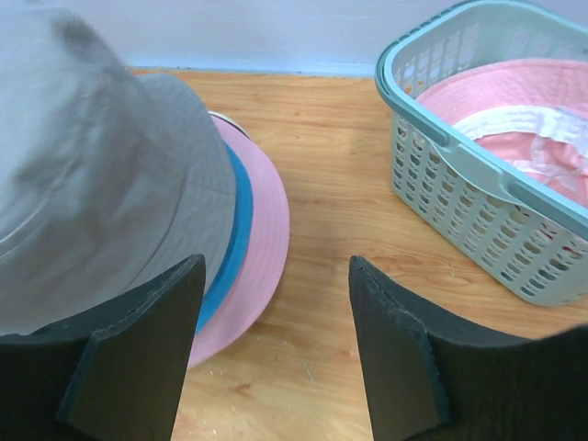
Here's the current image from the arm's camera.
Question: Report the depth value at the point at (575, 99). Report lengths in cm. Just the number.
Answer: 36.1

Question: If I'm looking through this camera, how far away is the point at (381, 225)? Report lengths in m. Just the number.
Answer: 0.441

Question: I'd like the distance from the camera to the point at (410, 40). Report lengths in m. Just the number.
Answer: 0.347

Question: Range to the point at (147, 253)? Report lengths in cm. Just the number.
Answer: 20.7

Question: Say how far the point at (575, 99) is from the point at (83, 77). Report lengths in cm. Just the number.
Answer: 43.8

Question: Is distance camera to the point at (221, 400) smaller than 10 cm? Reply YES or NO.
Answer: NO.

